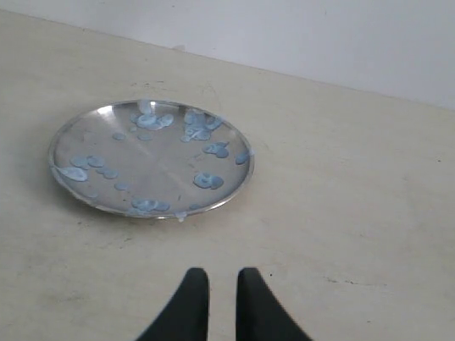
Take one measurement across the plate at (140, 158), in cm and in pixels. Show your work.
Actual span ≈ 20.1 cm
Edge pixels: (49, 154), (253, 164)
Span in the image = √((253 − 49)² + (164 − 154)²) = 204 px
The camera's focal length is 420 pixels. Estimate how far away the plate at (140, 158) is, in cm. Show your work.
Distance = focal length × actual span / span in the image = 420 × 20.1 / 204 = 41.4 cm
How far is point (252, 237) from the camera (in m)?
0.368
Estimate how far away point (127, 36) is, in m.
0.688
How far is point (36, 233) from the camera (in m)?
0.342
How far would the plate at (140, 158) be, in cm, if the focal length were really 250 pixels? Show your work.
Distance = focal length × actual span / span in the image = 250 × 20.1 / 204 = 24.6 cm
